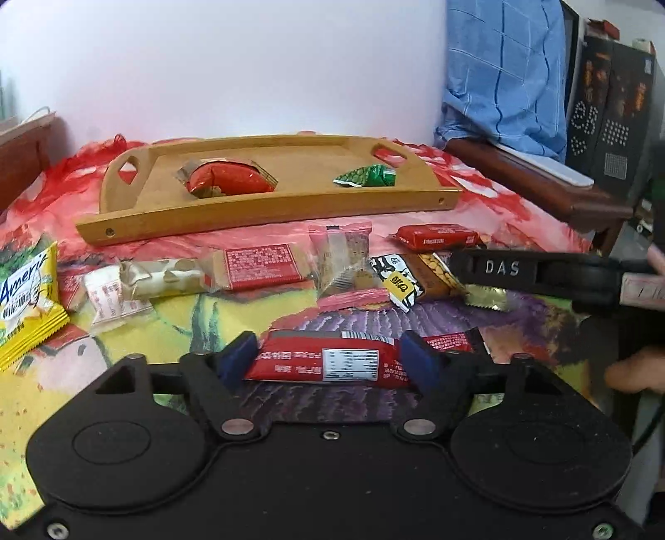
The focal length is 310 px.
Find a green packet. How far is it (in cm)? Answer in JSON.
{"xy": [368, 177], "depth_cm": 30.0}
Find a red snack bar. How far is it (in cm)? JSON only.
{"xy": [328, 366], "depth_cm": 13.2}
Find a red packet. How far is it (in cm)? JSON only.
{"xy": [229, 179], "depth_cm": 24.9}
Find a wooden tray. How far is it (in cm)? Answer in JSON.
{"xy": [291, 216], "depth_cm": 26.3}
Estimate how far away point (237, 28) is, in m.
0.492
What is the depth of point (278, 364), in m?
0.131
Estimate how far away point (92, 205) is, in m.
0.269
